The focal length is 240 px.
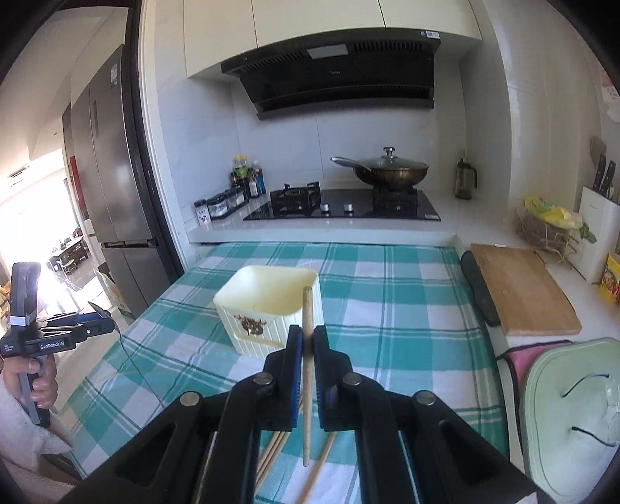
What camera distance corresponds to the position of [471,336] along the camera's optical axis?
0.36 meters

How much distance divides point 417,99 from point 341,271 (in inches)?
34.76

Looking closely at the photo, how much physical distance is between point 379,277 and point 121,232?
4.332 feet

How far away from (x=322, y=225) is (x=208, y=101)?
90.4 centimetres

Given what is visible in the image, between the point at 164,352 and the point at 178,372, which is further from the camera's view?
the point at 164,352

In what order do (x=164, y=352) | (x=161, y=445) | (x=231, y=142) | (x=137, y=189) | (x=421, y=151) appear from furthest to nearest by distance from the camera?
(x=231, y=142)
(x=421, y=151)
(x=137, y=189)
(x=164, y=352)
(x=161, y=445)

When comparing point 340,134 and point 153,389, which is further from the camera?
point 340,134

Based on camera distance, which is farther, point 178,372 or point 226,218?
point 226,218

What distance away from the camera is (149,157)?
709 millimetres

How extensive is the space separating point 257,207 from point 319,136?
1.659 feet

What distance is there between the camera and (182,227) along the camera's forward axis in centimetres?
90.6

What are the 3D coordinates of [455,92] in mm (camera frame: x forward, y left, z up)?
(759, -739, 867)

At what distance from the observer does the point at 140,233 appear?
963 millimetres

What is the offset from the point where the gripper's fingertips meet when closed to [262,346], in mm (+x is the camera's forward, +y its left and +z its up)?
(255, 75, -97)

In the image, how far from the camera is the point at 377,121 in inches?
38.81

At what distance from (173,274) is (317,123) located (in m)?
1.05

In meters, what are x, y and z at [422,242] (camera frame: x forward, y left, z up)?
(0.666, -0.358, 0.078)

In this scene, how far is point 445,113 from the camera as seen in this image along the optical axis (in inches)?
33.20

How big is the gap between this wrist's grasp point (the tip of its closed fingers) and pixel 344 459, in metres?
0.25

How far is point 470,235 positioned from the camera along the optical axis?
58.7cm

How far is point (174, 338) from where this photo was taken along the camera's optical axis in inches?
18.70

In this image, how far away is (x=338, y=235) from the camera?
2.447 ft

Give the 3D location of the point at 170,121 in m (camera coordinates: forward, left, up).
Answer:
(0.731, 0.563, 0.608)

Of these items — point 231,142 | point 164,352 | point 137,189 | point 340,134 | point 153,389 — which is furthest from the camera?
point 231,142

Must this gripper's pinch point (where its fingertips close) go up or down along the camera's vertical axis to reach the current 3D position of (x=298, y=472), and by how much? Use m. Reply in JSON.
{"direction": "down", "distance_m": 0.233}

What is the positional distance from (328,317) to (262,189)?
40.17 inches

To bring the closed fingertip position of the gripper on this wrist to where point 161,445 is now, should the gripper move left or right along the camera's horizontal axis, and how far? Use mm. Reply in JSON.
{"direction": "left", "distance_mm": 43}
